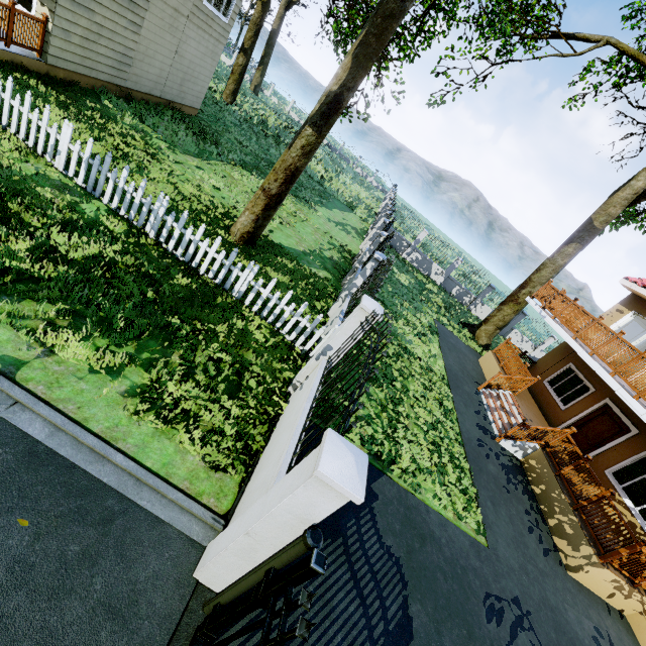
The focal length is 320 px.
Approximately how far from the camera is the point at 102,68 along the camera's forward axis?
10.7 meters

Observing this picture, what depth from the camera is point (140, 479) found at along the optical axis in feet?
12.7

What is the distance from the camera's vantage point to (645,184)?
14.4m

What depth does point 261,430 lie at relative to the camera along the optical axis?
5379 mm

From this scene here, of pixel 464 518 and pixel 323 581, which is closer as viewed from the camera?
pixel 323 581

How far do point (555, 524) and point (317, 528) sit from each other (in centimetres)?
972

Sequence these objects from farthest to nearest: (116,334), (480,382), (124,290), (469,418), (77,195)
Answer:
(480,382)
(469,418)
(77,195)
(124,290)
(116,334)

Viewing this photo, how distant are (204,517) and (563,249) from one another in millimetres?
19342

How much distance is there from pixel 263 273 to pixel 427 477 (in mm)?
6340

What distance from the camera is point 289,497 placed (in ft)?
8.58

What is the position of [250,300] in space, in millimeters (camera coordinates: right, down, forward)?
(-1590, -500, 7117)

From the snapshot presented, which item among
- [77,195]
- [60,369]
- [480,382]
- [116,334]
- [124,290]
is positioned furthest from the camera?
[480,382]

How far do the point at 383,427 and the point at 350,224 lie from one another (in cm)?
1570

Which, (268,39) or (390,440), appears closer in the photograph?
(390,440)

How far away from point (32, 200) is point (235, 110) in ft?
69.0

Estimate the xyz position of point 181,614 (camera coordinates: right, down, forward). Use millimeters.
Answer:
(-1426, 2928, 3248)

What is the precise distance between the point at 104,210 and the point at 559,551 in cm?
1355

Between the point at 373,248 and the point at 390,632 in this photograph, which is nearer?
the point at 390,632

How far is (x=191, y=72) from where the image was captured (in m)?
14.2

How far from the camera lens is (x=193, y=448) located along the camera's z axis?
4.48 meters

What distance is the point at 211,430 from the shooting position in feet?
16.2

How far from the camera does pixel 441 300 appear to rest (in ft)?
67.5

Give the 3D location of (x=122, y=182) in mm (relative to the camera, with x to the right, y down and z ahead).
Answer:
(-4076, -2864, 6570)
